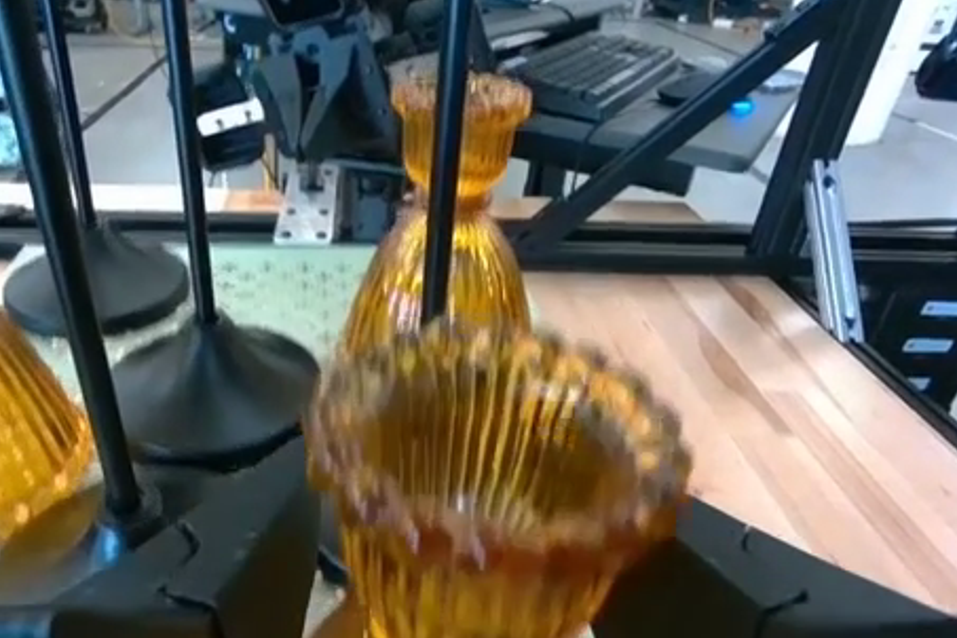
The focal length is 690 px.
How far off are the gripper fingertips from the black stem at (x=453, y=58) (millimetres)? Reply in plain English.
Looks like 74 millimeters.
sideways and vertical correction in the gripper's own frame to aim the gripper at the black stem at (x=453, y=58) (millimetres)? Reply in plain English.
It's 3 millimeters to the right and 63 millimeters up.
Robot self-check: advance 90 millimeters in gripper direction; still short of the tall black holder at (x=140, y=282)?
yes
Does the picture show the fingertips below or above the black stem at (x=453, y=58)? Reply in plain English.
In the picture, the fingertips are below the black stem at (x=453, y=58).
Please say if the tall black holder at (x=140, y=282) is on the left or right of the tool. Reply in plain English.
Left, I think.
